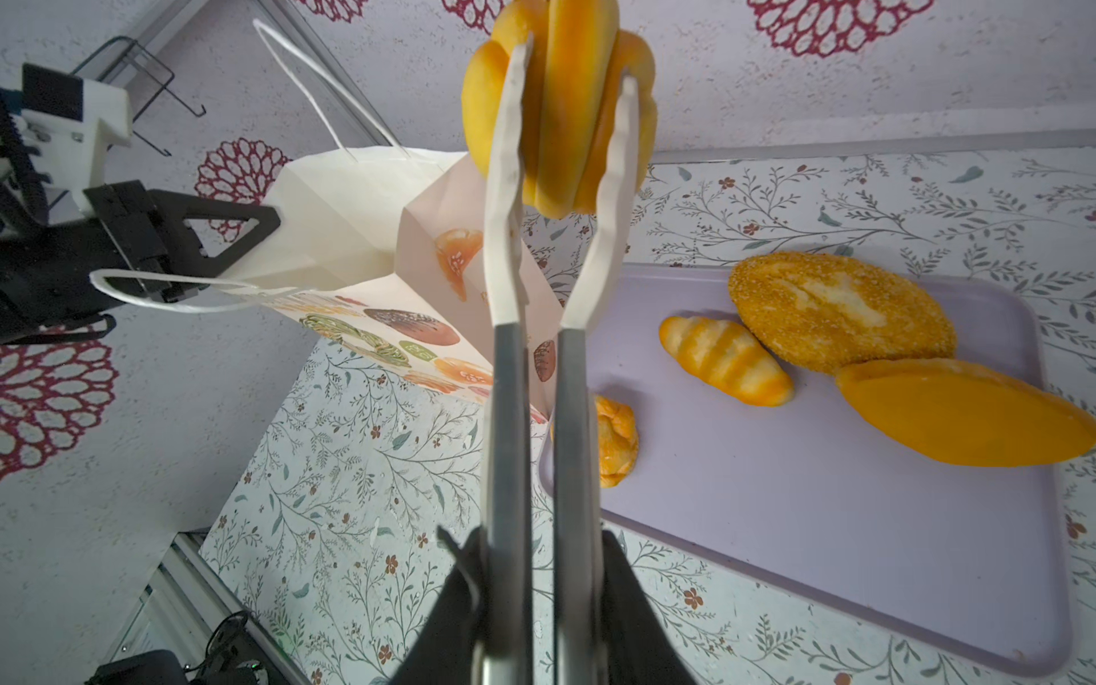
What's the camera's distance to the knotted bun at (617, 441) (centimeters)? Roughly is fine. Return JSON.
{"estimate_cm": 35}
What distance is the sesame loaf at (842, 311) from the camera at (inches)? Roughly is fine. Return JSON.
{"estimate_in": 12}
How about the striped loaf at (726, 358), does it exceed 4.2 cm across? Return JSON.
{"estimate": true}
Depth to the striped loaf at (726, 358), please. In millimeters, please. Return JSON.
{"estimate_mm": 357}
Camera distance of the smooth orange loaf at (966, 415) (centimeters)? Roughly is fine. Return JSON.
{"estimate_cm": 26}
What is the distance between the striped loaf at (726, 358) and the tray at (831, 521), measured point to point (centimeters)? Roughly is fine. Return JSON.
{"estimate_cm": 14}
